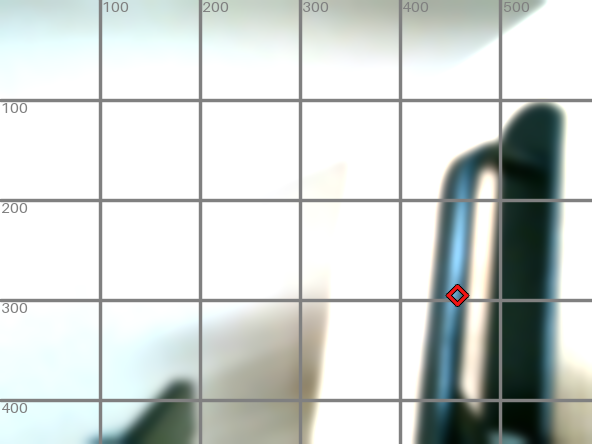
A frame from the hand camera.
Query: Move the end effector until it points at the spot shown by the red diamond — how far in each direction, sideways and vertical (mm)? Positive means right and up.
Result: 47, 41
